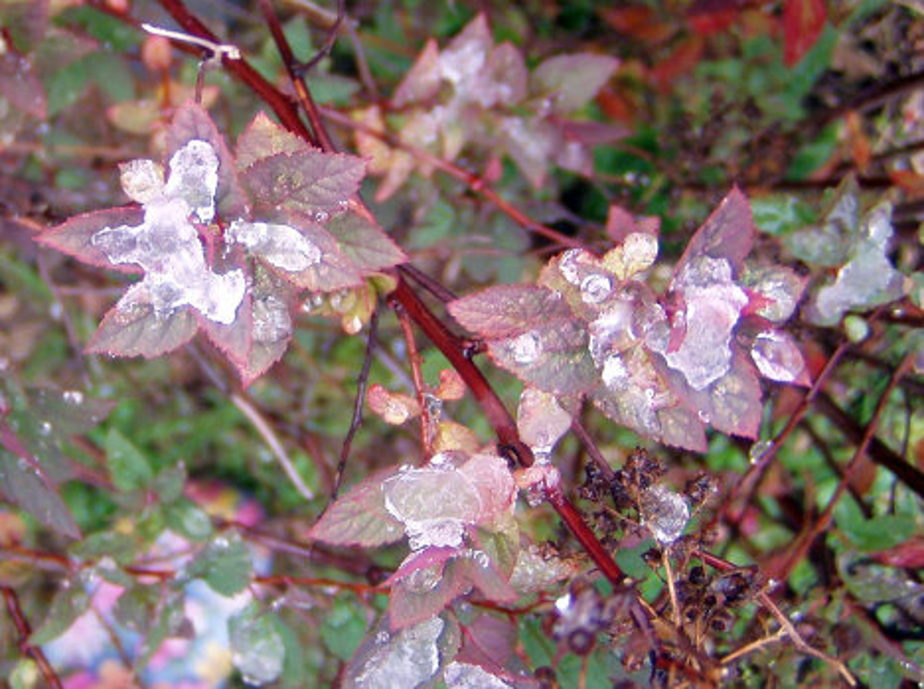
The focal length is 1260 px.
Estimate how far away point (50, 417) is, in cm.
25.9
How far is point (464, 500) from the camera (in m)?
0.192
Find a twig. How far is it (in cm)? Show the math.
Location: (459, 176)
Opposite edges: (320, 109), (583, 247)
Size in pixels = √((583 − 320)² + (247 − 109)²) = 297 px
True size ≈ 6.3 cm
Depth = focal length × true size / size in pixels = 1260 × 6.3 / 297 = 26.7 cm
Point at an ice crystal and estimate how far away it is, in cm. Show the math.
Location: (172, 237)
Opposite edges: (170, 158), (182, 305)
Size in pixels = √((182 − 170)² + (305 − 158)²) = 147 px
True size ≈ 2.2 cm
Depth = focal length × true size / size in pixels = 1260 × 2.2 / 147 = 18.9 cm
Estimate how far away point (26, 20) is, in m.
0.250
